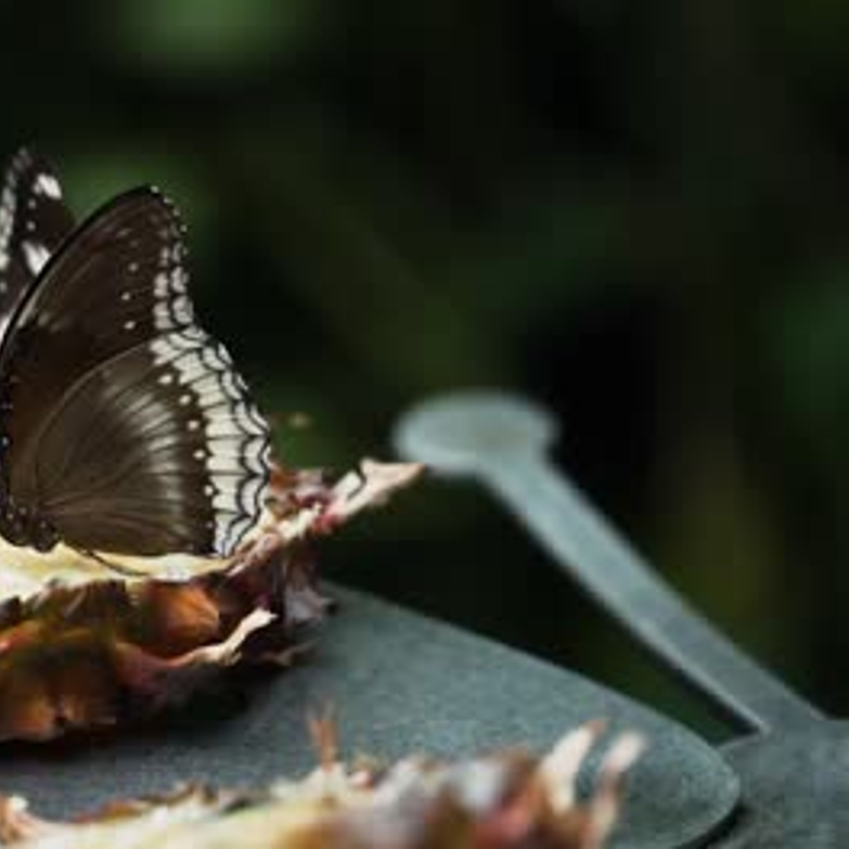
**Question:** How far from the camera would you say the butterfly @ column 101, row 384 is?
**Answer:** Roughly 504 mm from the viewpoint.

